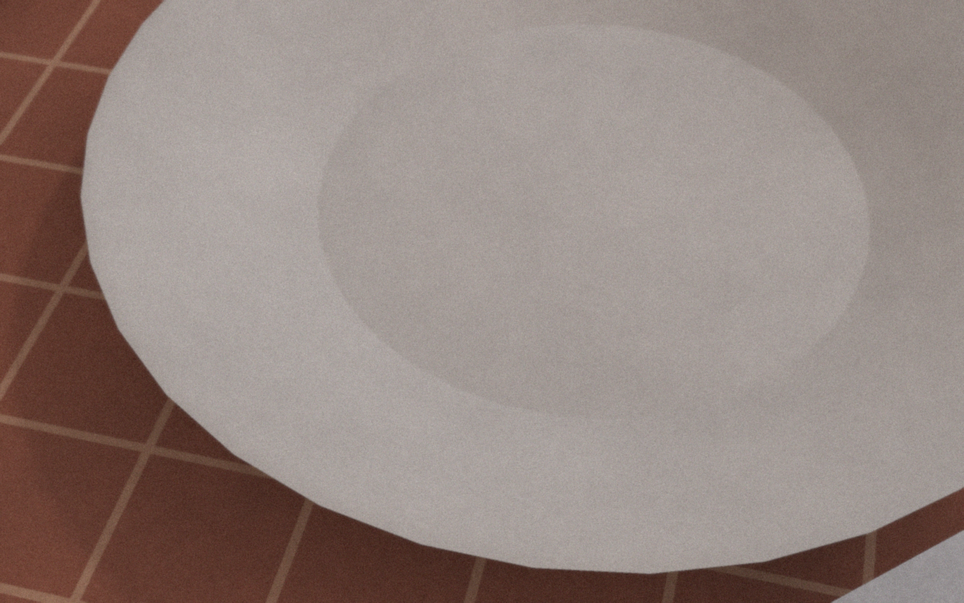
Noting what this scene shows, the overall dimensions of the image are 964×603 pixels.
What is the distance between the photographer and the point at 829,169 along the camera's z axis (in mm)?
289

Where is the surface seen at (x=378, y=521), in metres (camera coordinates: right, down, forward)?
(-0.016, 0.034, 0.210)

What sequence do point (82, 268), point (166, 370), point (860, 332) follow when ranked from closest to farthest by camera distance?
point (166, 370) < point (860, 332) < point (82, 268)

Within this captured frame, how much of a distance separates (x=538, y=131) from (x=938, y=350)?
0.323 feet

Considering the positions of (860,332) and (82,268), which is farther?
(82,268)

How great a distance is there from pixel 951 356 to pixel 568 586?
80mm

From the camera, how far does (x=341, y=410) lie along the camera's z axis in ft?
0.780

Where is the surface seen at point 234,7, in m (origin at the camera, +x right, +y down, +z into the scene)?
(-0.055, -0.065, 0.302)

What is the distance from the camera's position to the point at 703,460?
23.5cm

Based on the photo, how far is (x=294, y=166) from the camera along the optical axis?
288 millimetres

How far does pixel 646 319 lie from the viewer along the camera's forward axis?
10.34 inches

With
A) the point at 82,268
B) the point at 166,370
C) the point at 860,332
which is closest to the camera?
the point at 166,370

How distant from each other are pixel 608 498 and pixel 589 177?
8.7cm

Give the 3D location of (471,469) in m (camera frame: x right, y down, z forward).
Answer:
(-0.002, 0.028, 0.229)

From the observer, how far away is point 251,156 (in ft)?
0.935

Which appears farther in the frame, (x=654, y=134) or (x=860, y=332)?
(x=654, y=134)

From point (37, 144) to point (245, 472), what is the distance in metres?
0.103

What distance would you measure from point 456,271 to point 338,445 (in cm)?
5.6

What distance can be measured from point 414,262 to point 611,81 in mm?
70

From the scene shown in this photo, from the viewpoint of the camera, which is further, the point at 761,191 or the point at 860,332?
the point at 761,191

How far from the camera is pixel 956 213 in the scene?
10.69 inches

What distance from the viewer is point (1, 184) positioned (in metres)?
0.294

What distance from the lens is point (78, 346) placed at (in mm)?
265
